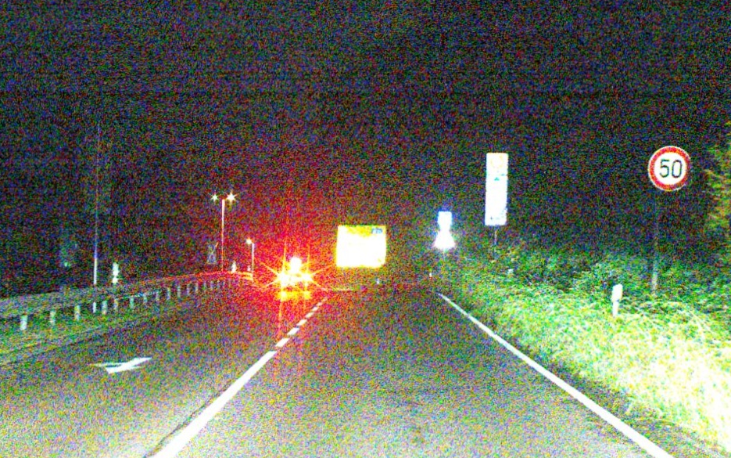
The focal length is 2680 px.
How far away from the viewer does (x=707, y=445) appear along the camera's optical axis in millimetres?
20479

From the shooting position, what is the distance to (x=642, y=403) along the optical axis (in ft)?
85.1

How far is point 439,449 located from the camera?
2027 cm

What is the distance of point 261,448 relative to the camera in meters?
20.4

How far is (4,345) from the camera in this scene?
125 feet

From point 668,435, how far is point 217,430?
12.4 feet

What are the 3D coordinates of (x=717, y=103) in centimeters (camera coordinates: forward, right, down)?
(3917, 515, -182)

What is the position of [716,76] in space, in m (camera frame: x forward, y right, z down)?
(39.60, 5.19, -2.24)

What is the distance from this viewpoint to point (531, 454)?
19793mm

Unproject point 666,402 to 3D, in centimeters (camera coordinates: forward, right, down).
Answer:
(2466, 278, 158)

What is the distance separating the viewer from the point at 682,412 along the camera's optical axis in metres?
23.6

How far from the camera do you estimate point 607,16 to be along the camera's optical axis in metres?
67.9

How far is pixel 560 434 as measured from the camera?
70.6ft
